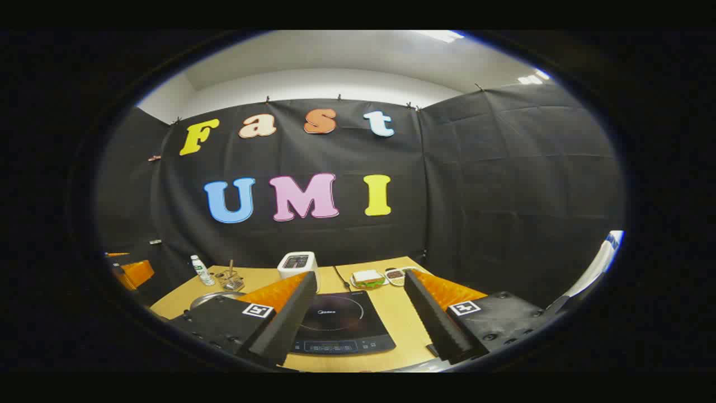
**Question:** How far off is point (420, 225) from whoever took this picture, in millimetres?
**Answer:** 1062 mm

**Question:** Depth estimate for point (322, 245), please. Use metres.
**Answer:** 0.899 m

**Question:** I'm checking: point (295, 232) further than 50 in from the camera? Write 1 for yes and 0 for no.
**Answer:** 0

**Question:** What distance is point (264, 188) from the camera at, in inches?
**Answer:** 31.2 in

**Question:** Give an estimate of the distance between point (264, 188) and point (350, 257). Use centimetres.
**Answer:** 65.2 cm

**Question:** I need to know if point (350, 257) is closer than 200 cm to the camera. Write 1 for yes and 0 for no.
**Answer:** 1

